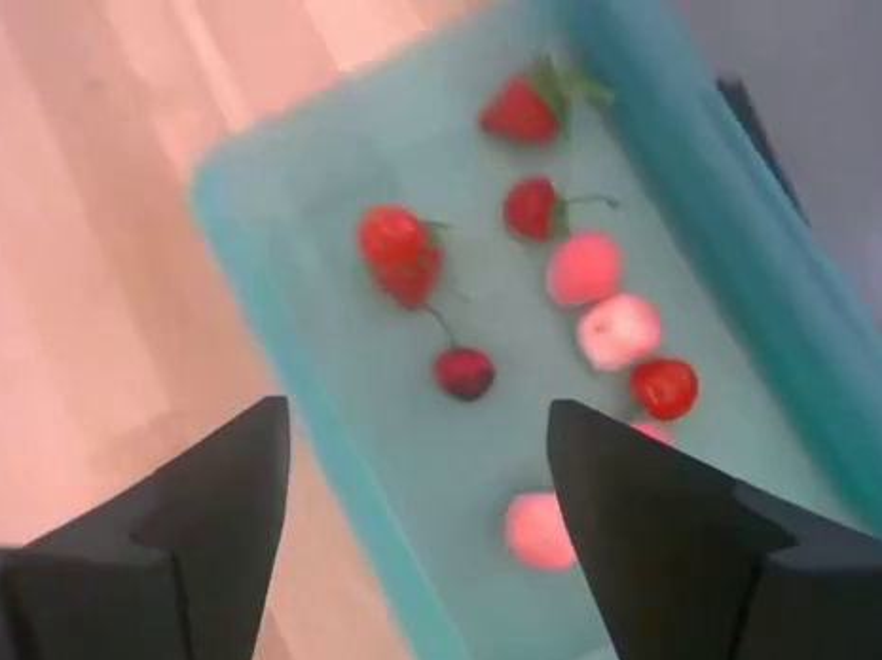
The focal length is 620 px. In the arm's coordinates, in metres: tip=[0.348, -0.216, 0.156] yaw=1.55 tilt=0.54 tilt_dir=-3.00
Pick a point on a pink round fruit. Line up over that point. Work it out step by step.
Pink round fruit: at (535, 531)
Going straight down, the gripper lands at: (414, 443)
Offset right in the image ~ 0.048 m
Offset up in the image ~ -0.034 m
Image right, in the arm's axes = (cos(yaw), sin(yaw)) = (cos(1.55), sin(1.55)) = (0.021, 1.000)
Image up, in the arm's axes = (-sin(yaw), cos(yaw)) = (-1.000, 0.021)
Move = offset right * image right + offset up * image up = 0.048 * (0.021, 1.000) + (-0.034) * (-1.000, 0.021) = (0.035, 0.047) m
Target = tip + move = (0.348, -0.216) + (0.035, 0.047) = (0.383, -0.169) m
Length of the move = sqrt(0.035**2 + 0.047**2) = 0.059 m
Lined up to begin with (within 0.02 m)? 0.059 >= 0.02, so no
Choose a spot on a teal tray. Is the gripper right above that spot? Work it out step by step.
Teal tray: at (814, 423)
Going straight down, the gripper lands at: (414, 443)
Offset right in the image ~ 0.163 m
Offset up in the image ~ 0.008 m
Image right, in the arm's axes = (cos(yaw), sin(yaw)) = (cos(1.55), sin(1.55)) = (0.021, 1.000)
Image up, in the arm's axes = (-sin(yaw), cos(yaw)) = (-1.000, 0.021)
Move = offset right * image right + offset up * image up = 0.163 * (0.021, 1.000) + 0.008 * (-1.000, 0.021) = (-0.005, 0.163) m
Target = tip + move = (0.348, -0.216) + (-0.005, 0.163) = (0.343, -0.053) m
Length of the move = sqrt((-0.005)**2 + 0.163**2) = 0.163 m
Lined up (within 0.02 m)? 0.163 >= 0.02, so no
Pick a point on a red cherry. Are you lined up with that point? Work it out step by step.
Red cherry: at (662, 378)
Going straight down, the gripper lands at: (414, 443)
Offset right in the image ~ 0.100 m
Offset up in the image ~ 0.026 m
Image right, in the arm's axes = (cos(yaw), sin(yaw)) = (cos(1.55), sin(1.55)) = (0.021, 1.000)
Image up, in the arm's axes = (-sin(yaw), cos(yaw)) = (-1.000, 0.021)
Move = offset right * image right + offset up * image up = 0.100 * (0.021, 1.000) + 0.026 * (-1.000, 0.021) = (-0.024, 0.101) m
Target = tip + move = (0.348, -0.216) + (-0.024, 0.101) = (0.324, -0.115) m
Length of the move = sqrt((-0.024)**2 + 0.101**2) = 0.104 m
Lined up (within 0.02 m)? 0.104 >= 0.02, so no
